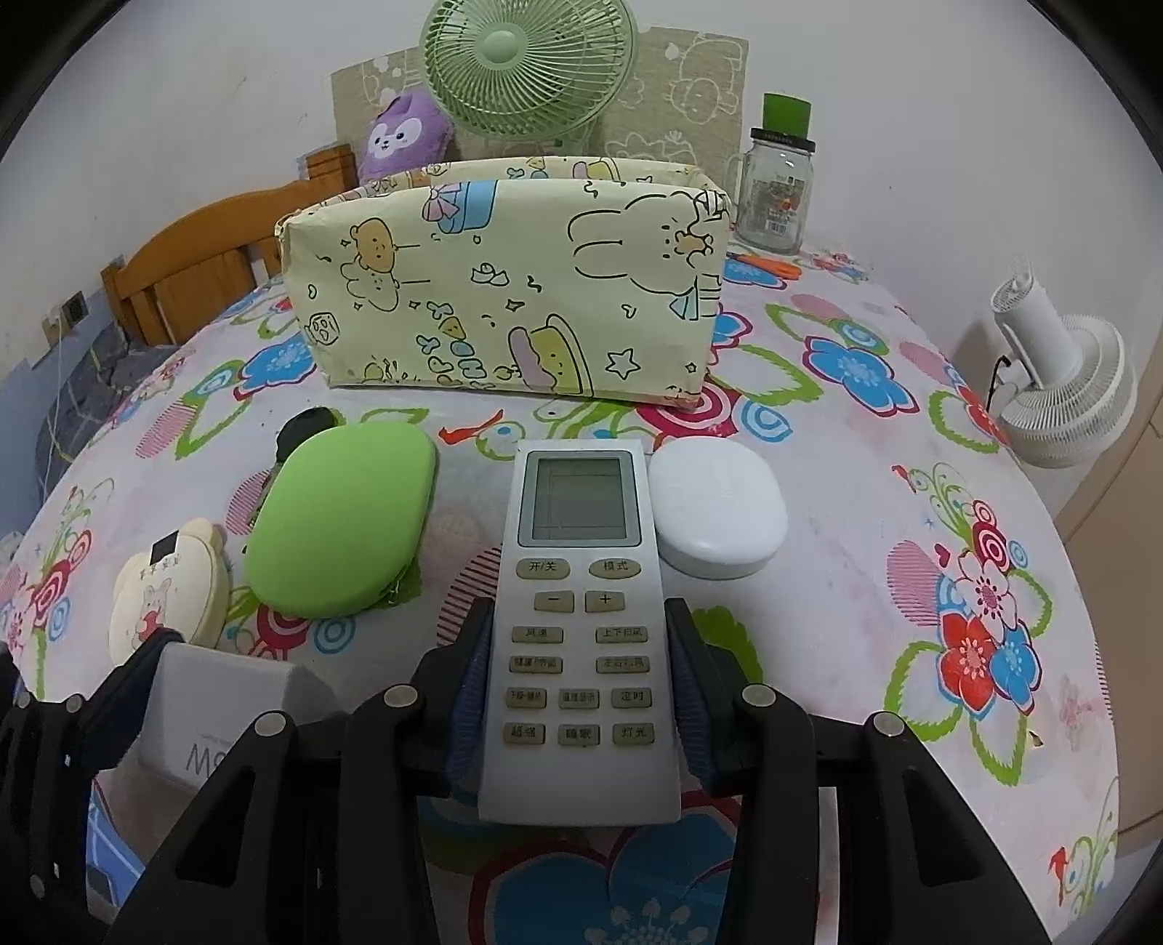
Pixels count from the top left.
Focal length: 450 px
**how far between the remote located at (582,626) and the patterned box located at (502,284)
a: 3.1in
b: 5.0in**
b: 5.0in

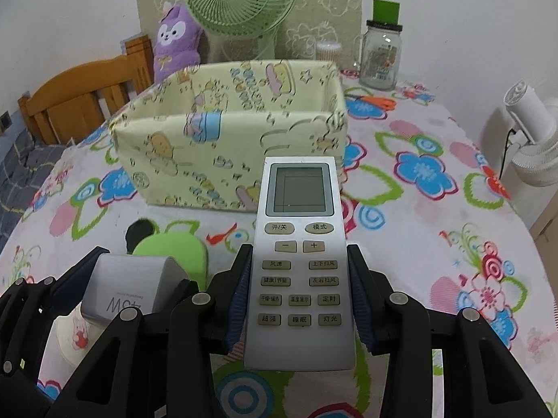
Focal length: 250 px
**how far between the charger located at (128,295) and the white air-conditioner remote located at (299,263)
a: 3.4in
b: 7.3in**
a: 3.4in

